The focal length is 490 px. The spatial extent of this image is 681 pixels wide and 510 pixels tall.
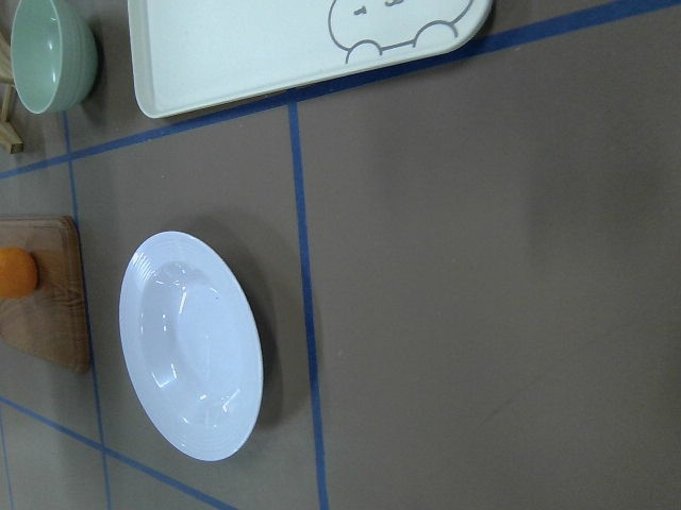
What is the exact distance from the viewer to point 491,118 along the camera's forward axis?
301mm

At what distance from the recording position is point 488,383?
320 millimetres

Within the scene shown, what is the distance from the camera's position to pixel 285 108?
15.91 inches

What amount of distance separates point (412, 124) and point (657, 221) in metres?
0.158

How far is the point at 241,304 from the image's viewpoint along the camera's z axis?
0.412 m

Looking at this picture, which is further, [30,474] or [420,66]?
[30,474]

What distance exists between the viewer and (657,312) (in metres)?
0.258

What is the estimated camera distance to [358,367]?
38.5 centimetres

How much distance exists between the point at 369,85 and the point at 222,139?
6.53 inches

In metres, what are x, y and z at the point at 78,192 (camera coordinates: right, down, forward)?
(-0.341, -0.079, 0.637)

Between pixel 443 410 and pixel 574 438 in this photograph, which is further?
pixel 443 410

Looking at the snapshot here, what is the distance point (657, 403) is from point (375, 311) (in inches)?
7.22

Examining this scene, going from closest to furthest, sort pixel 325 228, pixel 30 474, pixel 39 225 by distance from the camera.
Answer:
pixel 325 228 < pixel 39 225 < pixel 30 474

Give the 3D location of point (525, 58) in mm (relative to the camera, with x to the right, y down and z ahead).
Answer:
(107, -113, 285)

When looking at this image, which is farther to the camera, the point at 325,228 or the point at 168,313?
the point at 168,313

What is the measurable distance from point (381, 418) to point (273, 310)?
13.2 cm

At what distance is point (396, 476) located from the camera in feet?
1.228

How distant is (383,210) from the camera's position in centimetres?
35.6

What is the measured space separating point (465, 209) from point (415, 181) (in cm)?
4.2

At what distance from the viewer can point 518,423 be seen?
12.25 inches

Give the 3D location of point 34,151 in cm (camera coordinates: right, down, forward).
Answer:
(-44.0, -14.7, 70.4)

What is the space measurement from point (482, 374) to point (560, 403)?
0.049m

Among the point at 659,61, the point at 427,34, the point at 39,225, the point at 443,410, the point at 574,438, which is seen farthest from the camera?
the point at 39,225
